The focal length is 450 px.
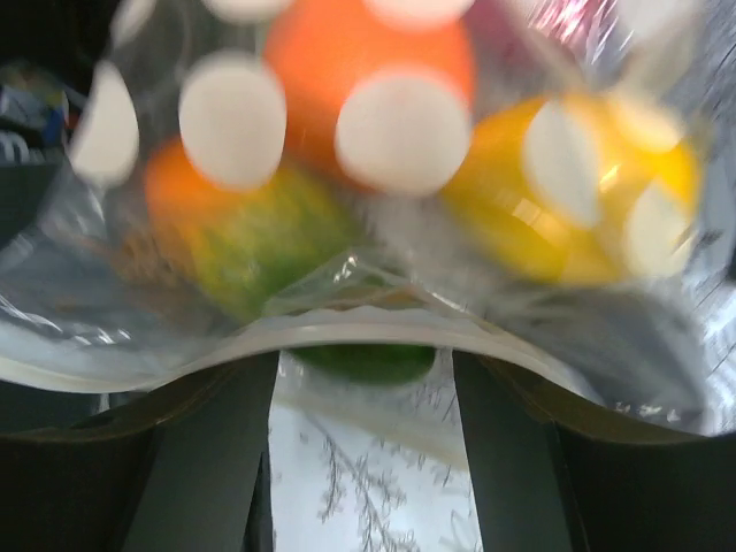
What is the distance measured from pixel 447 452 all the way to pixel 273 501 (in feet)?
0.259

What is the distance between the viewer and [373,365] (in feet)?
0.638

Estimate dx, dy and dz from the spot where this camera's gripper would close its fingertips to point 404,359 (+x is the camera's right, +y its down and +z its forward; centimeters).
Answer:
(1.7, 1.4, 4.4)

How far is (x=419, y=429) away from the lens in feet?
0.632

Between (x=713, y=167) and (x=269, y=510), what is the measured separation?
0.791ft

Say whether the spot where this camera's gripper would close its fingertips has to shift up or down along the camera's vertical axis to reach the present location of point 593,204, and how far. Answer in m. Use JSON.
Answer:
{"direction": "up", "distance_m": 0.045}

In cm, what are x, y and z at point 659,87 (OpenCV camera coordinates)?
(12.4, -8.2, 19.1)

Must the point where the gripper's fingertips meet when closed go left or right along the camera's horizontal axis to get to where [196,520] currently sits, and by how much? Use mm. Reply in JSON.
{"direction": "left", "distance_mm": 29}

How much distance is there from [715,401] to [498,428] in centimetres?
14.6

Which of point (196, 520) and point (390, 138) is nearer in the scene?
point (196, 520)

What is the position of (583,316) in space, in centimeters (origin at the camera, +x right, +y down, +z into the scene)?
(8.6, 1.4, 17.9)

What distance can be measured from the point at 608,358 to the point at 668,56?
5.11 inches

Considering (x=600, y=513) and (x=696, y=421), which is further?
(x=696, y=421)

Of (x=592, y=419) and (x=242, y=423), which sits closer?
(x=592, y=419)

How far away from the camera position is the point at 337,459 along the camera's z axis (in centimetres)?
19.4

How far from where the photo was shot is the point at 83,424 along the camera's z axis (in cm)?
7.3

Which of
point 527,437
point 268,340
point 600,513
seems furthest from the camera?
point 268,340

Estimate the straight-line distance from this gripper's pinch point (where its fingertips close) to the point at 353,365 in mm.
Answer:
49

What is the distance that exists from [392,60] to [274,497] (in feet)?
0.584

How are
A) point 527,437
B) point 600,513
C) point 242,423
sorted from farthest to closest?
point 242,423
point 527,437
point 600,513

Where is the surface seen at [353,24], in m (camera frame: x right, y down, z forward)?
(-0.004, -0.076, 0.133)

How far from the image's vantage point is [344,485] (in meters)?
0.193

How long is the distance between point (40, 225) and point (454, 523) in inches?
8.98

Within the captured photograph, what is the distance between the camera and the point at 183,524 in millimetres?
75

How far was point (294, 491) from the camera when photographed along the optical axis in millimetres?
195

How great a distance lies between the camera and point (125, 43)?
164 millimetres

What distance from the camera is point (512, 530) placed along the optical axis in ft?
0.284
